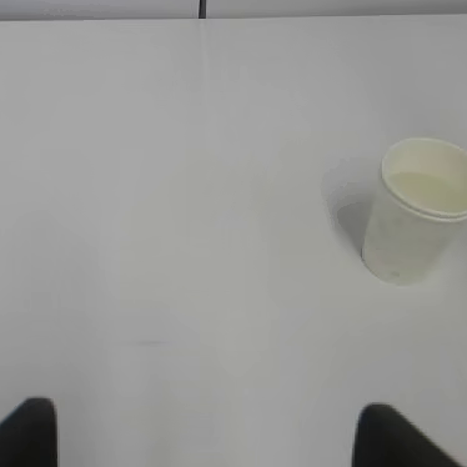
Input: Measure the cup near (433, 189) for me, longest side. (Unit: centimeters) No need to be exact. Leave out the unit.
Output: 10
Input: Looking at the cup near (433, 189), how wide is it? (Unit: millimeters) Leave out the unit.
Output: 58
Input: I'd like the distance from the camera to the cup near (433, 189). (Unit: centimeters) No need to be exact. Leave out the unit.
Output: 40
